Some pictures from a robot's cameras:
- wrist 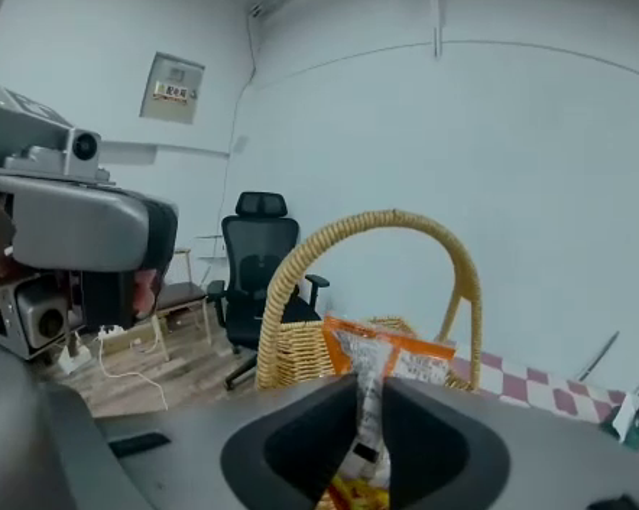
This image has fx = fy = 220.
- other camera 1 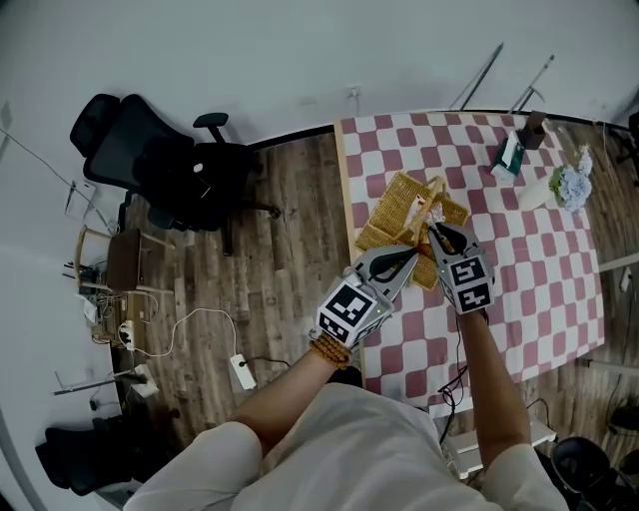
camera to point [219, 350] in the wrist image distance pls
5.1 ft
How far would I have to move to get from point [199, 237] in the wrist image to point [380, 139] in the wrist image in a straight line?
5.9 ft
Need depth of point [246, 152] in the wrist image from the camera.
6.2 ft
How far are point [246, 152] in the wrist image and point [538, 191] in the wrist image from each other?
7.0 ft
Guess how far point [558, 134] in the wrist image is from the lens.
1.7 ft
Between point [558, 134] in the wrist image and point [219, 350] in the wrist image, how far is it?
7.8 ft
